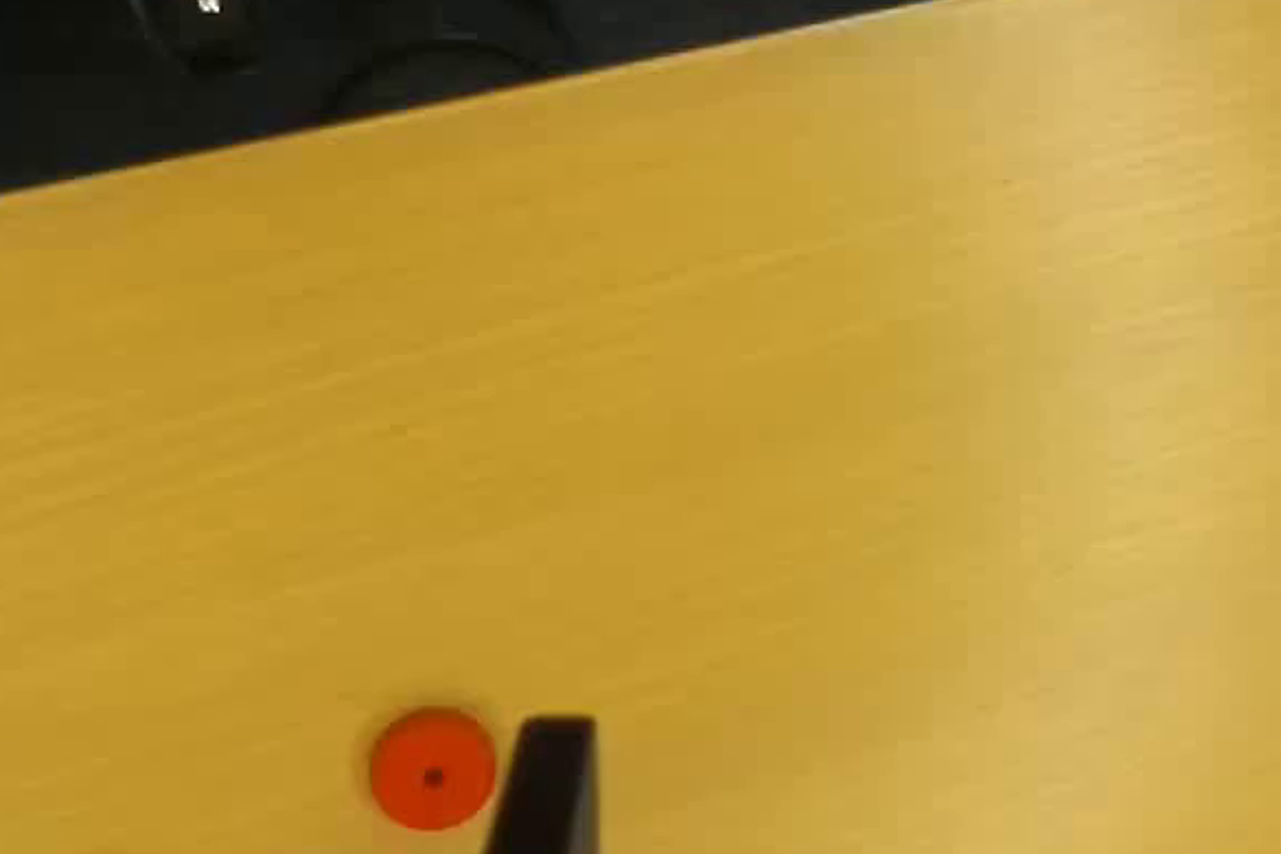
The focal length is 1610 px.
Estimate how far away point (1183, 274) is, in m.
0.504
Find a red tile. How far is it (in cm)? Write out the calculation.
Position in the image: (434, 769)
Opposite edges: (431, 706), (431, 831)
Span in pixels = 831 − 706 = 125 px
Actual span ≈ 3.9 cm
Depth = focal length × actual span ÷ span in pixels = 1610 × 3.9 ÷ 125 = 50.2 cm
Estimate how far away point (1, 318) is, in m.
0.419
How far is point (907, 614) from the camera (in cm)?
51.4
